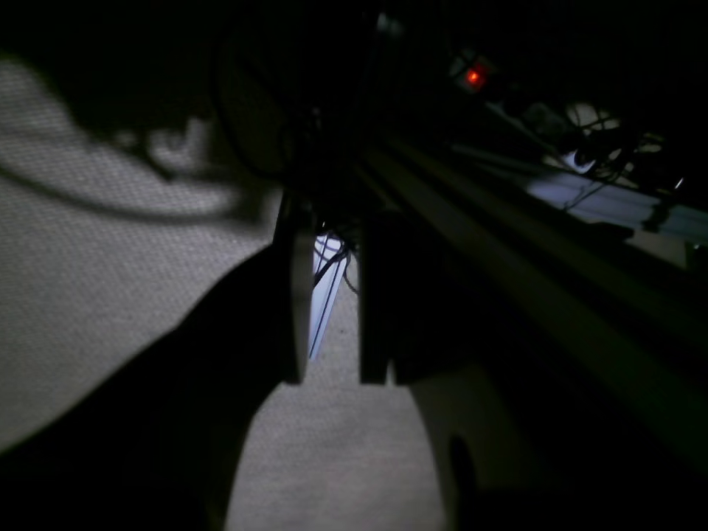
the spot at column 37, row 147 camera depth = 51.4 centimeters
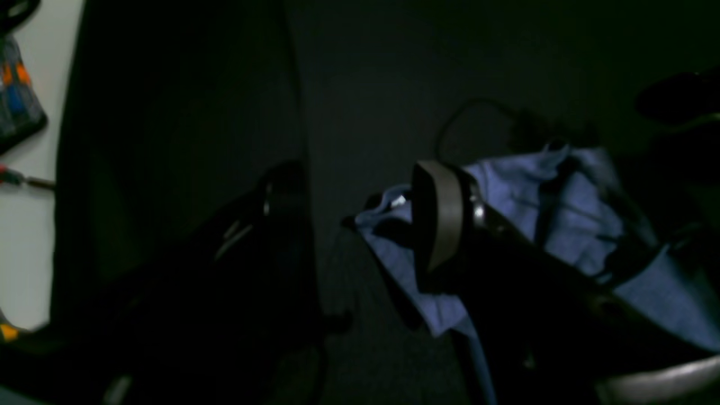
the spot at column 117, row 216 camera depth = 26.6 centimeters
